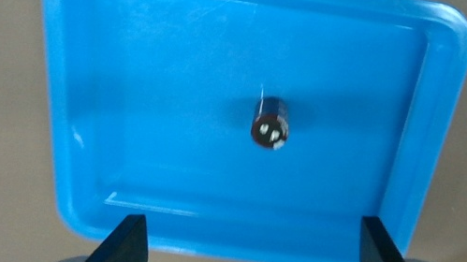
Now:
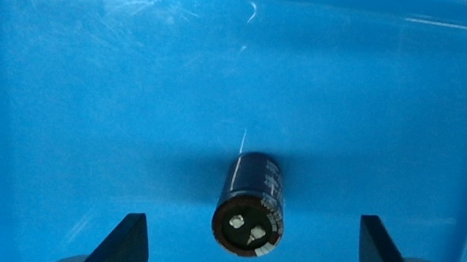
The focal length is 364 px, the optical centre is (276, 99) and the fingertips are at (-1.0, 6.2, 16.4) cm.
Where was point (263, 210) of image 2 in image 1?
[278, 123]
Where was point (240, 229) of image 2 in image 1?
[266, 132]
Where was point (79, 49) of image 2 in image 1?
[170, 34]
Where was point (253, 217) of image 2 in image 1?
[273, 126]
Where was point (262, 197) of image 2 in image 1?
[277, 115]
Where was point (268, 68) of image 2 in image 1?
[279, 47]
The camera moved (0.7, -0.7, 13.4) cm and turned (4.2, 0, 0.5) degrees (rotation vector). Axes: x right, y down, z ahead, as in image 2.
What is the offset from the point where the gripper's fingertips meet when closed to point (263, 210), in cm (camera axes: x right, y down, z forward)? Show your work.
Match in image 1: (278, 123)
Lens distortion: small
Corrected for the turn = (278, 123) rotated by (-4.2, 0, -0.5) degrees = (278, 150)
Shift in y = 150 - 210 = -60 px
Pixels from centre = 150 - 99 = 51 px
Depth = (focal length · move down - pixels from centre · move ahead) / shift = (364 · (-0.7) - 51 · 13.4) / (-60) = (-254.8 - 683.4) / (-60) = -938.2 / (-60) = 15.6 cm
Right of the camera = (x - centre x) · depth / focal length = (263 - 276) · 15.6 / 364 = -0.6 cm
Down from the camera = (y - centre y) · depth / focal length = (210 - 99) · 15.6 / 364 = 4.8 cm
From the fingertips = (right, down, depth) - fingertips = (-0.6, 4.8, 15.6) - (-1.0, 6.2, 16.4) = (0.4, -1.4, -0.8) cm
Between the fingers? maybe
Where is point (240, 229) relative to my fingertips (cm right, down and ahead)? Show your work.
Match in image 1: (266, 132)
Lens distortion: small
Corrected for the turn = (266, 132) rotated by (-4.2, 0, -0.5) degrees = (266, 159)
Shift in y = 159 - 229 = -70 px
Pixels from centre = 159 - 99 = 60 px
Depth = (focal length · move down - pixels from centre · move ahead) / shift = (364 · (-0.7) - 60 · 13.4) / (-70) = (-254.8 - 804) / (-70) = -1058.8 / (-70) = 15.1 cm
Right of the camera = (x - centre x) · depth / focal length = (240 - 276) · 15.1 / 364 = -1.5 cm
Down from the camera = (y - centre y) · depth / focal length = (229 - 99) · 15.1 / 364 = 5.4 cm
From the fingertips = (right, down, depth) - fingertips = (-1.5, 5.4, 15.1) - (-1.0, 6.2, 16.4) = (-0.5, -0.8, -1.3) cm
Between the fingers? yes
